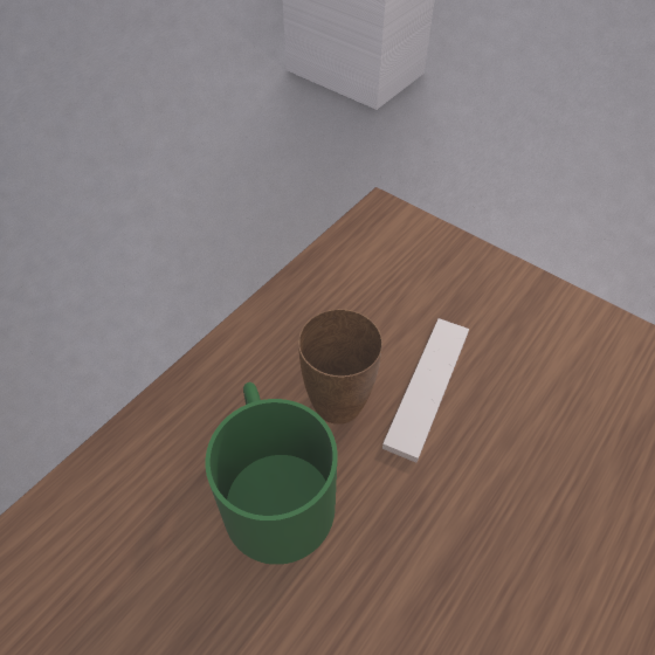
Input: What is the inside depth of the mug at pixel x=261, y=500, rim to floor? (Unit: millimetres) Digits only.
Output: 84
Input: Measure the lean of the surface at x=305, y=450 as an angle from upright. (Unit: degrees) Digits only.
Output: 0
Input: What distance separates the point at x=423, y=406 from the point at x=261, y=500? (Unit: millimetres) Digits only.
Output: 160
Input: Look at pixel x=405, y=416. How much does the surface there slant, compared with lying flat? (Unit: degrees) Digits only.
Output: 0
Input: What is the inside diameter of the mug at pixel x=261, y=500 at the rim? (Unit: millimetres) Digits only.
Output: 82
